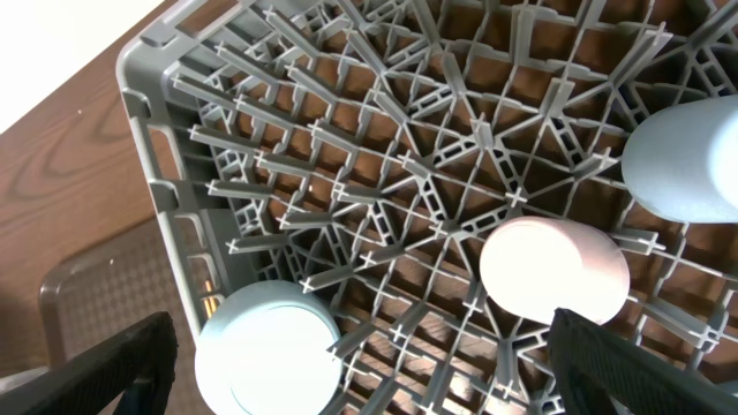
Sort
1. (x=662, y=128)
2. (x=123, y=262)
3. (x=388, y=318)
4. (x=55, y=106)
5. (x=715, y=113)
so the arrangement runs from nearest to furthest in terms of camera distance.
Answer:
(x=715, y=113)
(x=662, y=128)
(x=388, y=318)
(x=123, y=262)
(x=55, y=106)

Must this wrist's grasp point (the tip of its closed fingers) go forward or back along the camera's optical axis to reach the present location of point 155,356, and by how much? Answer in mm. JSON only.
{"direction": "back", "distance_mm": 17}

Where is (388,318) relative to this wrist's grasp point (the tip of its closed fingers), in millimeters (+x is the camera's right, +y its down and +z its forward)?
(21, 70, 253)

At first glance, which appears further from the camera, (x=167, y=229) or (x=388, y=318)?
(x=388, y=318)

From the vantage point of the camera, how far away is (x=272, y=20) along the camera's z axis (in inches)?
11.96

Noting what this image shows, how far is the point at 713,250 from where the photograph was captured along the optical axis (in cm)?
26.3

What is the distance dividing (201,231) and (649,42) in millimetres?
368

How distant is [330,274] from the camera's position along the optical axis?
30.8cm

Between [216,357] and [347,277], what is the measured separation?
4.83 inches

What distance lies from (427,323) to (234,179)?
24.2 centimetres

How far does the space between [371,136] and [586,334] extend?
0.298 metres

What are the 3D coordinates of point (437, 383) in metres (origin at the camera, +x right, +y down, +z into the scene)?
(0.053, 0.131, 0.275)

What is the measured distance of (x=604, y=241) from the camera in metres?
0.243

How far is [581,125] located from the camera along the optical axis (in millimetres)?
287

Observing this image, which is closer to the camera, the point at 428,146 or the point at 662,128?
the point at 662,128

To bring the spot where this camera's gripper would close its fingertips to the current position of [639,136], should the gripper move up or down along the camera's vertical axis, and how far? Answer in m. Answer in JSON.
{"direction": "up", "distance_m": 0.079}

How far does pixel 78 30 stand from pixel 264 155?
35.8 cm

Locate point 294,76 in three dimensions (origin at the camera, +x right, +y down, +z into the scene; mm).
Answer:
(-56, -102, 296)

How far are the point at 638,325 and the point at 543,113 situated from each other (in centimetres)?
17.2

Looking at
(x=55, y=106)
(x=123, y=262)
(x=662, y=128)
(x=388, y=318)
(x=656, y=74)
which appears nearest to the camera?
(x=662, y=128)

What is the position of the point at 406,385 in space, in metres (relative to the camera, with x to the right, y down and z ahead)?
(0.037, 0.164, 0.340)

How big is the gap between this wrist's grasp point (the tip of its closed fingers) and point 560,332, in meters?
0.047

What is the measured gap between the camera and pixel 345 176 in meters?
0.360

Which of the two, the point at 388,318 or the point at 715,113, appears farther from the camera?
the point at 388,318

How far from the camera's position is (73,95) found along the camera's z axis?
0.516 meters

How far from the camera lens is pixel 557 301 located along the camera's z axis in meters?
0.205

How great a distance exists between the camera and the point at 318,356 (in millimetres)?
285
